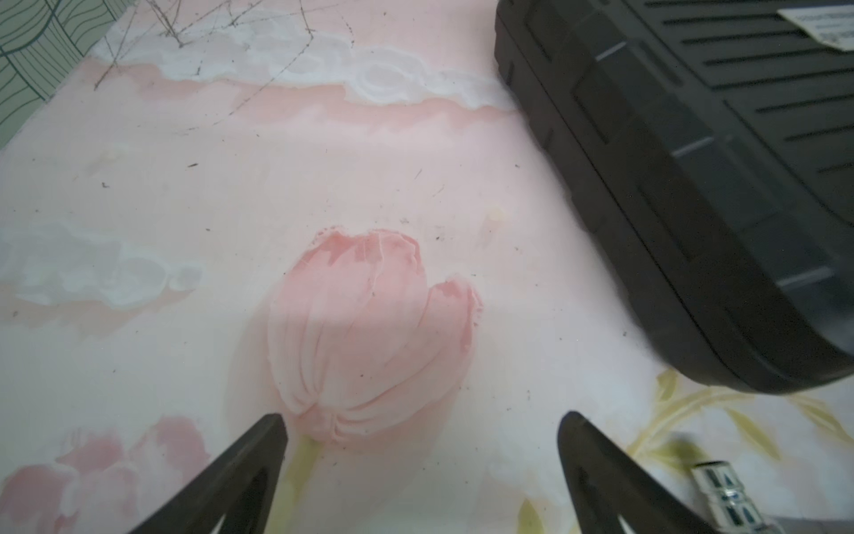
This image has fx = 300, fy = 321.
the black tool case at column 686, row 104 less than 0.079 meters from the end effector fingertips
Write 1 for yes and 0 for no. 0
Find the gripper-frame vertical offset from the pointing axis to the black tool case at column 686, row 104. 0.086 meters up
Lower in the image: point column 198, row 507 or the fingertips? point column 198, row 507
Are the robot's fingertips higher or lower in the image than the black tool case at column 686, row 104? lower
